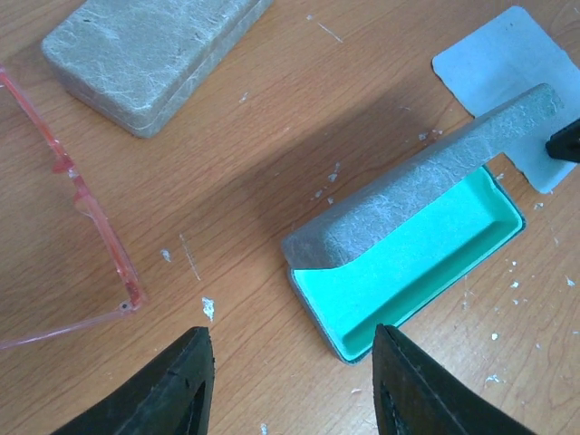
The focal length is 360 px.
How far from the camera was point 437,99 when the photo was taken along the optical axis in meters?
0.28

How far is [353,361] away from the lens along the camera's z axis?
19.2 cm

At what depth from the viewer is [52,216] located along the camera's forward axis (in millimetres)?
194

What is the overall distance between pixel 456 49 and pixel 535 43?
8.7 cm

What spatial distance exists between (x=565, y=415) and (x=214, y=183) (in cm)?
27.0

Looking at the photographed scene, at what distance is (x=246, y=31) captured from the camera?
25.1cm

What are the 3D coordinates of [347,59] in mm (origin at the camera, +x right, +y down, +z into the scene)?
(46, -120, 266)

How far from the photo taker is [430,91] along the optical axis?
0.28 metres

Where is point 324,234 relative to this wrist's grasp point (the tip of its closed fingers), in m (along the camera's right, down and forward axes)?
(0.013, -0.029, 0.042)

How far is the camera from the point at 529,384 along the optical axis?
228 millimetres

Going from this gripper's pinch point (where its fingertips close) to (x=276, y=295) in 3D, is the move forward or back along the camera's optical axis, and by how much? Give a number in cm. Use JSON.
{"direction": "forward", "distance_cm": 11.4}

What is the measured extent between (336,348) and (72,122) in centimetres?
20.1

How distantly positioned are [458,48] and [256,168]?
20.7cm

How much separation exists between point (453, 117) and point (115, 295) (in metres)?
0.27

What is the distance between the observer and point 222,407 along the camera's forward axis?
0.614 feet

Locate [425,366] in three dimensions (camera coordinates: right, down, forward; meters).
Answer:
(0.027, 0.028, 0.068)

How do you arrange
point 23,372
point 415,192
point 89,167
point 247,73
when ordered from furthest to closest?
point 247,73, point 89,167, point 23,372, point 415,192

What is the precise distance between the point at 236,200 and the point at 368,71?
14.5 cm

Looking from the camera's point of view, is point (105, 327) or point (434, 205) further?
point (434, 205)

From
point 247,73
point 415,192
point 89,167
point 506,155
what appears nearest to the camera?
point 415,192

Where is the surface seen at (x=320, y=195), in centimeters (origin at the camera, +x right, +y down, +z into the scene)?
(2.2, -1.5, 23.1)

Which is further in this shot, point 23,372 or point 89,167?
point 89,167

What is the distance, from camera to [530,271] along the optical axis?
25.2 centimetres

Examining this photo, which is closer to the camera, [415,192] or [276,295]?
[415,192]

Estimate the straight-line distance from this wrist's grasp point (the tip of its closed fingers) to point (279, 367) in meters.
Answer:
0.12

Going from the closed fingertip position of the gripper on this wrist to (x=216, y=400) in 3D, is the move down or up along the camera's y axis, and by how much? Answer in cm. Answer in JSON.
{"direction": "down", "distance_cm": 6.2}

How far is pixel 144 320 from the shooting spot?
19.0 centimetres
